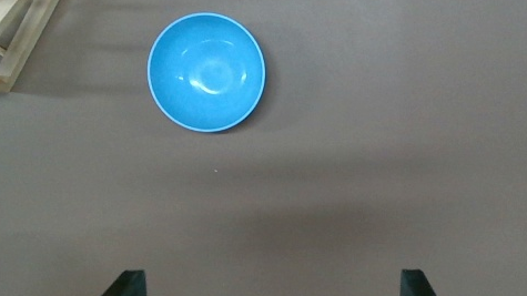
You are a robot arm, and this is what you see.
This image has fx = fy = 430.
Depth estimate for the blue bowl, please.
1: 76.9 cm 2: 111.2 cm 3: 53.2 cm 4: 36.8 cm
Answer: 3
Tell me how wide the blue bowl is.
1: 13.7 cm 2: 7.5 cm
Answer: 1
